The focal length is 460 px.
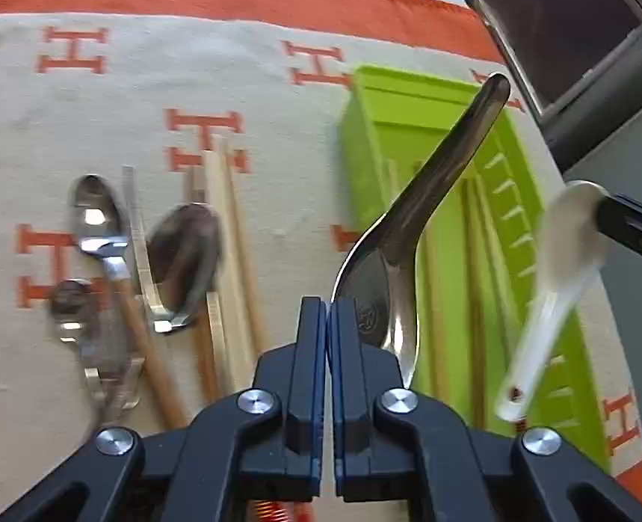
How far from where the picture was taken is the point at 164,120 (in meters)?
0.254

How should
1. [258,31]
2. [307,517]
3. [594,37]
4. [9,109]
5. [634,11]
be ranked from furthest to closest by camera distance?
[594,37]
[634,11]
[258,31]
[9,109]
[307,517]

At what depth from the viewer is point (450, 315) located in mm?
269

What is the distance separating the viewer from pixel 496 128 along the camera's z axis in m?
0.301

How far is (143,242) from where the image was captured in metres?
0.224

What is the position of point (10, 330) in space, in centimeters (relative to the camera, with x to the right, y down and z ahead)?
(-15.0, 4.0, 18.7)

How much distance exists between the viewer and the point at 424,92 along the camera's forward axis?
287mm

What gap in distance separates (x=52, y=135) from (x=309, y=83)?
0.175m

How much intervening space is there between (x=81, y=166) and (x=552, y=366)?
30.1cm

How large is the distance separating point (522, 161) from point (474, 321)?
110mm

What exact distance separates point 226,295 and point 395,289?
0.109m

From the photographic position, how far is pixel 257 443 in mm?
80

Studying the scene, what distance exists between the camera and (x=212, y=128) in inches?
10.37

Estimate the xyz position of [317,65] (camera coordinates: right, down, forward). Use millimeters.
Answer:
(-3, -140, 311)

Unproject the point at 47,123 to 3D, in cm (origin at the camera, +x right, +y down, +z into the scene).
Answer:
(-16.2, -7.4, 22.7)

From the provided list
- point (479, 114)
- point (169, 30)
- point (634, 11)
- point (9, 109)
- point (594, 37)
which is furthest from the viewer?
point (594, 37)

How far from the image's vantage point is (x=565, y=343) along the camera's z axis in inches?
9.75

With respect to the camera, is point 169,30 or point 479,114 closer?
point 479,114

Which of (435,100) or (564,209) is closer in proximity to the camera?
(564,209)

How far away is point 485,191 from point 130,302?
0.244 metres

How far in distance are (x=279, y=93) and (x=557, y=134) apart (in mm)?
663

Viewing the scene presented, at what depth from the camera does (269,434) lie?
82mm
